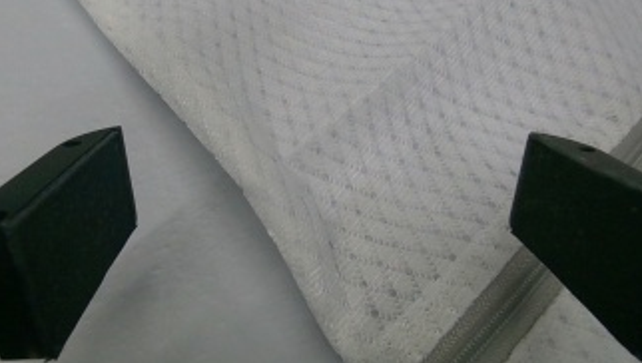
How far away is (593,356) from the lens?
12.0 centimetres

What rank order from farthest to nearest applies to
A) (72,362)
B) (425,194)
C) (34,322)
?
(425,194), (72,362), (34,322)

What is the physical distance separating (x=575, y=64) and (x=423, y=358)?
0.113 metres

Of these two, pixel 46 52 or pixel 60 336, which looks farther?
pixel 46 52

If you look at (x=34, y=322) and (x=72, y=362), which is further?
(x=72, y=362)

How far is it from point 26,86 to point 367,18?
11.6cm

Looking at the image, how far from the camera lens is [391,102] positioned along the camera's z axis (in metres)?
0.141

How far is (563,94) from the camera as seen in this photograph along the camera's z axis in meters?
0.150

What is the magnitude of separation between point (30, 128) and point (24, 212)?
0.265ft

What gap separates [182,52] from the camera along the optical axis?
0.457ft

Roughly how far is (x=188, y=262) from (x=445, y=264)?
71 mm

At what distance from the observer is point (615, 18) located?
0.537 feet

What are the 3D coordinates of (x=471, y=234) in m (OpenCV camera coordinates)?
(0.043, 0.015, 0.128)

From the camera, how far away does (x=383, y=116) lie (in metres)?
0.139

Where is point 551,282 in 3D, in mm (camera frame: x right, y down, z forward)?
(64, 28, 125)

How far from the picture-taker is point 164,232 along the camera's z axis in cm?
11.9

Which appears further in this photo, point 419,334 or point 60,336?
point 419,334

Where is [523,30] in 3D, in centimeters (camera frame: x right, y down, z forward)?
(7.2, -5.4, 15.6)

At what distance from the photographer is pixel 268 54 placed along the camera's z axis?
0.144 m

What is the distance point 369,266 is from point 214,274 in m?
0.043

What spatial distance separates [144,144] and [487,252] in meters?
0.105

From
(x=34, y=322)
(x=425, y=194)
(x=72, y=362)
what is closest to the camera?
(x=34, y=322)

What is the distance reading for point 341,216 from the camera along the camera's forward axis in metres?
0.127
